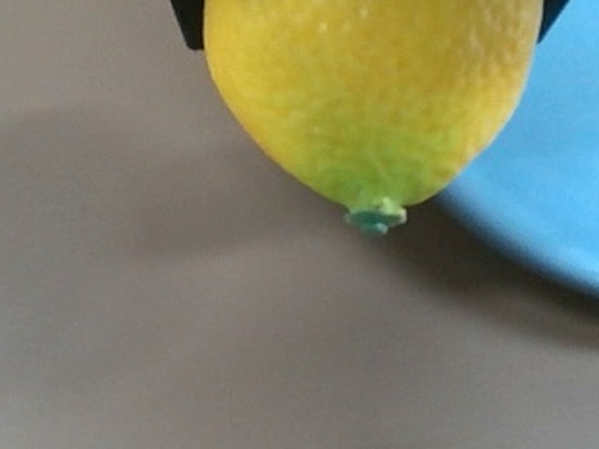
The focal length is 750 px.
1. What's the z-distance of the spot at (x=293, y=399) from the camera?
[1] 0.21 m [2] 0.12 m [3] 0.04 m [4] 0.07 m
1
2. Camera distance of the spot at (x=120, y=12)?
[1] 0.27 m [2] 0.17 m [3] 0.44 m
1
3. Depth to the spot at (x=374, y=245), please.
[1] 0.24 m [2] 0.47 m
1
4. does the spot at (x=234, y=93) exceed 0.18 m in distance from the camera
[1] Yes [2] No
2
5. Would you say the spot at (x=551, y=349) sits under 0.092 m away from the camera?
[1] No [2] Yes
1
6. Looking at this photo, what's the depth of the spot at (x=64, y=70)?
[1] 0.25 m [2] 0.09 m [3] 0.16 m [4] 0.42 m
1
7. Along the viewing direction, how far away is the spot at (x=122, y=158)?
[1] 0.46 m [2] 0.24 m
2
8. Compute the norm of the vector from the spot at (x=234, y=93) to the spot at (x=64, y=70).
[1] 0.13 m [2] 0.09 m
1
